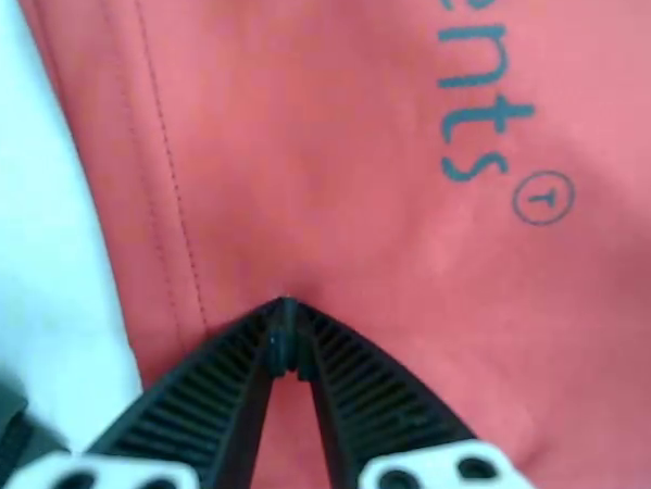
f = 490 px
Query: Compared with the point at [621, 209], is the point at [249, 393] farther from the camera? Answer yes or no.
Result: No
Query: Give me the range from the camera to the point at [478, 239]. Report lengths in inches. Say it as you would aloud.
Result: Five inches
Query: I want the one farther from the camera, the point at [163, 455] or the point at [603, 203].
Result: The point at [603, 203]
Query: What's the z-distance of the point at [307, 148] from the camera? Report lengths in inches. Say it as you would aloud.
Result: Five inches
Query: Does the point at [609, 97] sit beyond the 11 inches mark from the camera? Answer yes or no.
Result: No
Query: I'm wondering how far the point at [307, 148] is from the point at [621, 209]. Report lengths in inches. Say it as you would aloud.
Result: Three inches
